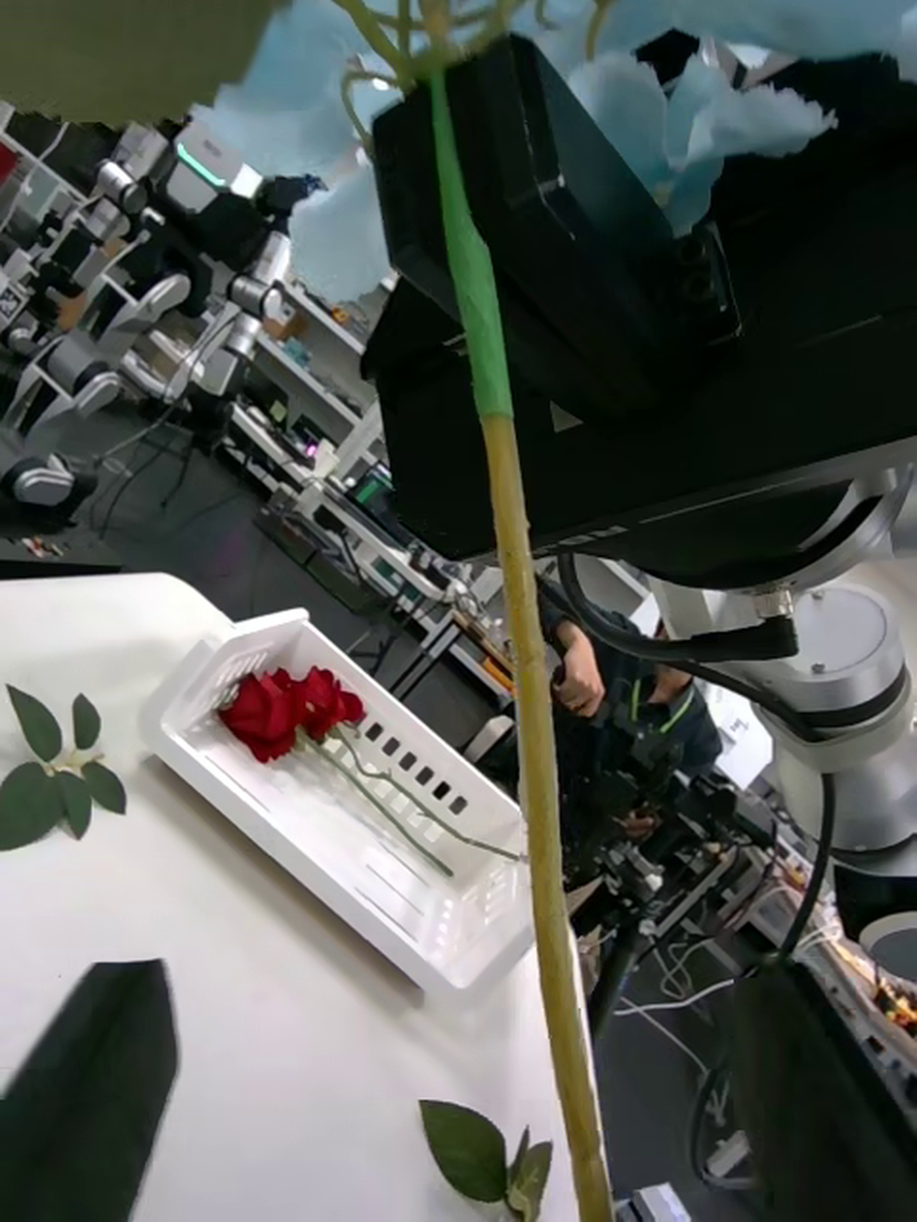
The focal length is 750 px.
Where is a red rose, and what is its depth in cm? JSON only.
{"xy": [266, 715], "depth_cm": 73.0}
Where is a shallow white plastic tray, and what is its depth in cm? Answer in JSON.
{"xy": [472, 927], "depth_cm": 70.7}
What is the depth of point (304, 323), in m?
5.88
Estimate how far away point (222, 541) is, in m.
4.14
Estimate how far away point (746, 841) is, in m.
1.10
